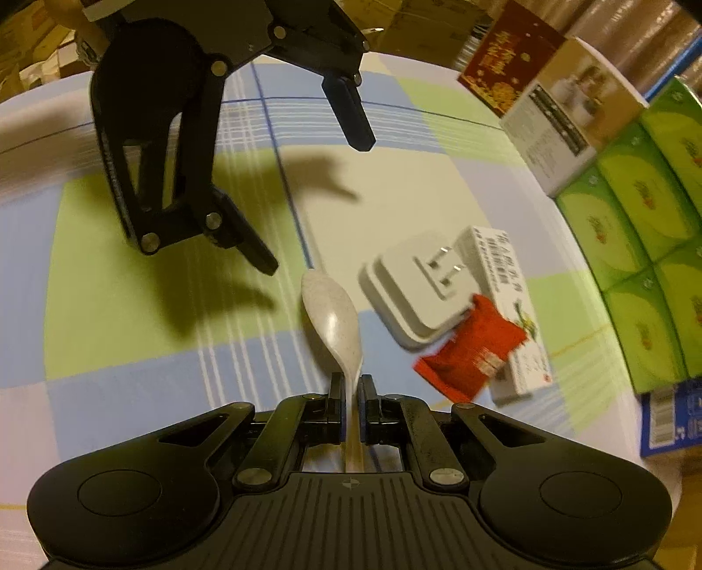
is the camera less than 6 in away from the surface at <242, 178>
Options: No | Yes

No

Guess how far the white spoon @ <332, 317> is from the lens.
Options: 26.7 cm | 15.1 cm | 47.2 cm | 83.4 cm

15.1 cm

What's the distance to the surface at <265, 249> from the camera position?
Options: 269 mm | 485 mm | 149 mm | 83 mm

149 mm

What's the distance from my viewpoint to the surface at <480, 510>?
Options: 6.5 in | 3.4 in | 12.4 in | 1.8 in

1.8 in

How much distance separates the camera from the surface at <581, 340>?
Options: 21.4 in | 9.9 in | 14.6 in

9.9 in

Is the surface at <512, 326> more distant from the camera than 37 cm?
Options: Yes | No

No

